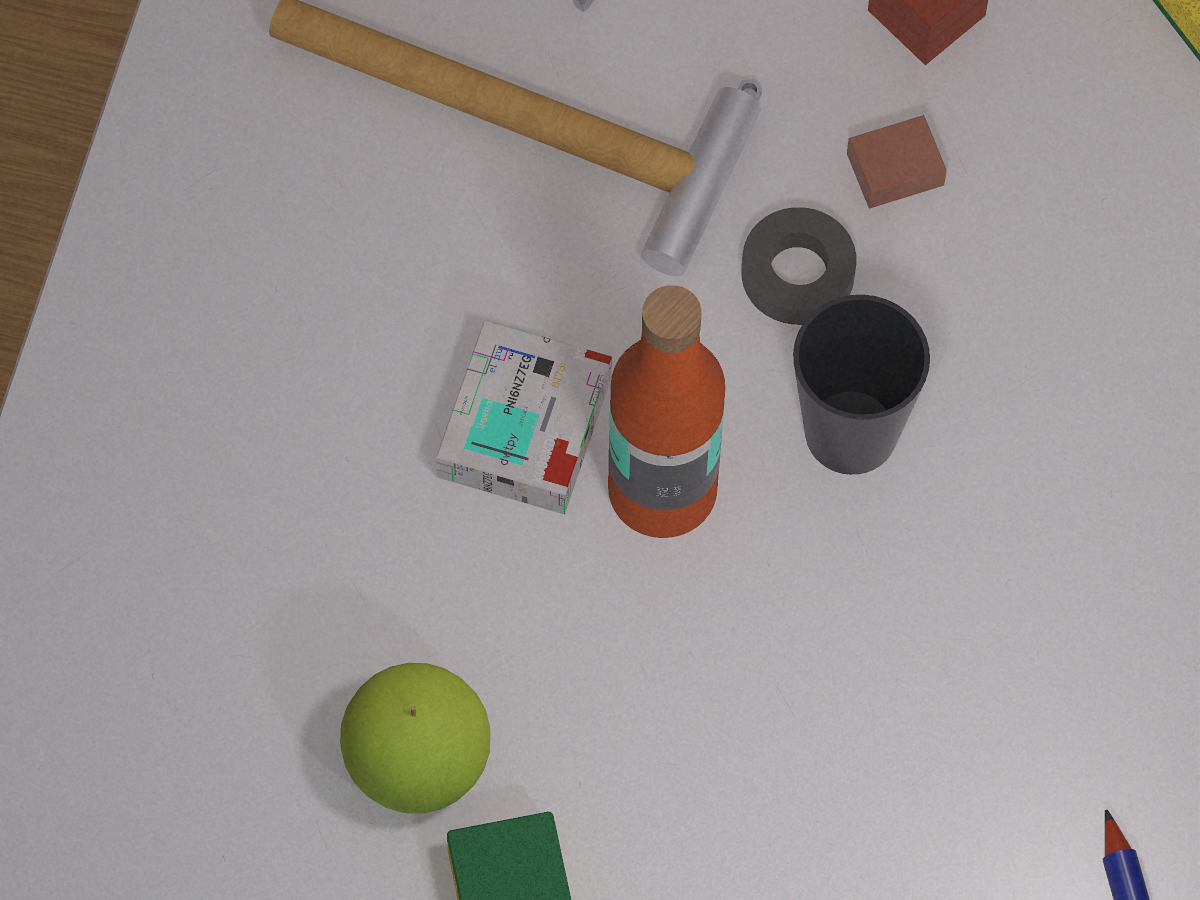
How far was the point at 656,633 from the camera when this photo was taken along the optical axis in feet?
8.982

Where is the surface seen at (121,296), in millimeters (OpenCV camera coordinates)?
(-266, -85, 2813)

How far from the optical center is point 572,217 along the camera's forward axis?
2835 millimetres

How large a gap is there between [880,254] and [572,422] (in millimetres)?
209

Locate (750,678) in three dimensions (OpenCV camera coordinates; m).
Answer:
(0.081, 0.123, 2.728)

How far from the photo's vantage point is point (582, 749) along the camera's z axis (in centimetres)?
271.2

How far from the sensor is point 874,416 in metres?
2.678

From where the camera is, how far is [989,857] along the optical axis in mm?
2690

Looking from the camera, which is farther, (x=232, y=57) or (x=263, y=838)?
(x=232, y=57)

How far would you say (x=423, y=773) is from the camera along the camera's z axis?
2639 millimetres

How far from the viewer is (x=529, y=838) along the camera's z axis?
8.729 ft

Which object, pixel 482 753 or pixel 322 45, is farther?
pixel 322 45

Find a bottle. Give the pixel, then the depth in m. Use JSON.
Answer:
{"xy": [666, 421], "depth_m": 2.623}

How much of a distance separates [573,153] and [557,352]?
0.430 ft

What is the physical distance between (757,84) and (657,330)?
0.344m

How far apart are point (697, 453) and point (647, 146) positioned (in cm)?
23.7

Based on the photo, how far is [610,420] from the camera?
2.674 metres
